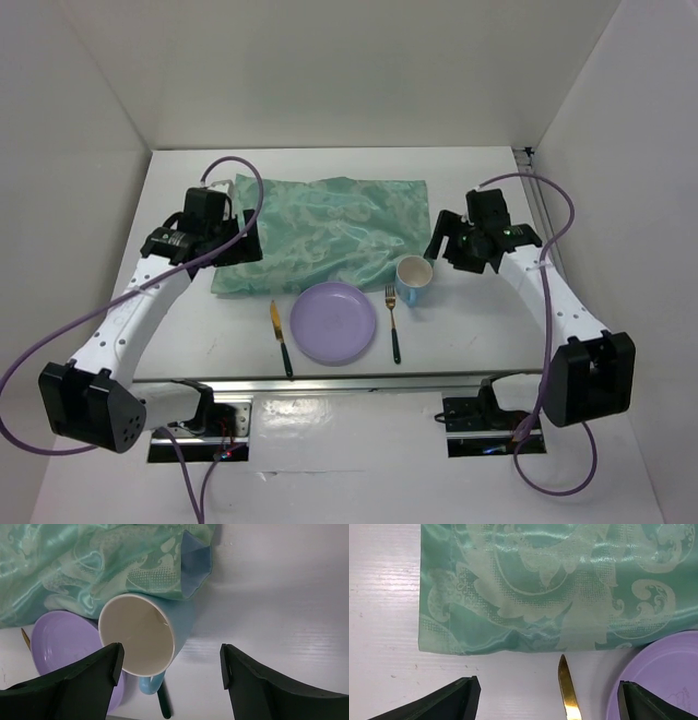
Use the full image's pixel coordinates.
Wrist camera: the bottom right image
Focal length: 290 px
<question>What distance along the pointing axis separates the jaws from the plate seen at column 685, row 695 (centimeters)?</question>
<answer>10.8 cm</answer>
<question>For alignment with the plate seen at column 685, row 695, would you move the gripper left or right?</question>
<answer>Right</answer>
